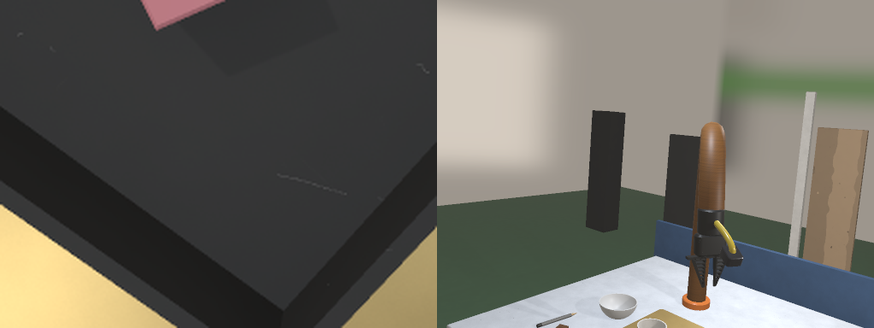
The Euclidean distance from the tray near (220, 111) to the point at (76, 120) measures 45 mm.
The Euclidean distance from the point at (403, 317) to the point at (266, 70) measures 94 mm.
The Euclidean distance from the point at (5, 199) to the point at (147, 24) measures 65 mm.
Looking through the camera, the tray near (220, 111) is about 313 mm away.
The point at (76, 120) sits 321 mm from the camera.
The estimated depth of the point at (403, 317) from the camera is 332 mm.
The depth at the point at (147, 24) is 307 mm.
